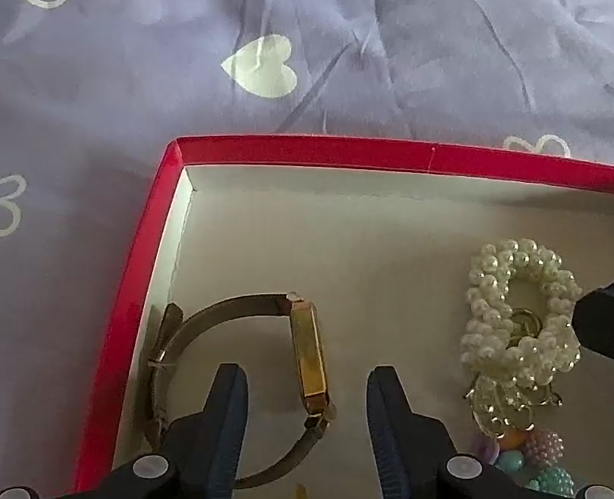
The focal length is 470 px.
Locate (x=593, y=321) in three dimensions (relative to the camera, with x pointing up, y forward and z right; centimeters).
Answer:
(-2.1, 11.8, 8.4)

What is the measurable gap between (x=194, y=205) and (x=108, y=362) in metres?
0.072

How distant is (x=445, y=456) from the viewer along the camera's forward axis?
0.082m

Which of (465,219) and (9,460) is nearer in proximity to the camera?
(9,460)

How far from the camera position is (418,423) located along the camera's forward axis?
9.3 cm

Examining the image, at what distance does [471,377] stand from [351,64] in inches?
6.06

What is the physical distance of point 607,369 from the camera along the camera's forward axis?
0.458 ft

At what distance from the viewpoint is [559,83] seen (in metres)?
0.211

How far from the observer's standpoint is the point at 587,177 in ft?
0.547

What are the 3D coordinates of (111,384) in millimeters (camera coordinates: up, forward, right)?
(-38, 120, -55)

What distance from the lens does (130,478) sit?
0.073 meters

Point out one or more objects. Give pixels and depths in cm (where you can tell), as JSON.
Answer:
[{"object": "red-rimmed box", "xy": [404, 153], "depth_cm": 16.8}, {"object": "white pearl bracelet", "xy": [518, 316]}, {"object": "gold watch", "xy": [309, 362], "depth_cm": 12.5}]

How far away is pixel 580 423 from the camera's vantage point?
0.131m

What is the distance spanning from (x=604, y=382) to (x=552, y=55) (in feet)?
0.582

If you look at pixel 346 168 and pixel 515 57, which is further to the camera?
pixel 515 57

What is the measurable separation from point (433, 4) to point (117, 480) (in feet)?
0.847

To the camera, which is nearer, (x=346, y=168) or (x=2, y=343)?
(x=2, y=343)

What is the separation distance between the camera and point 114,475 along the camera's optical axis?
73 mm
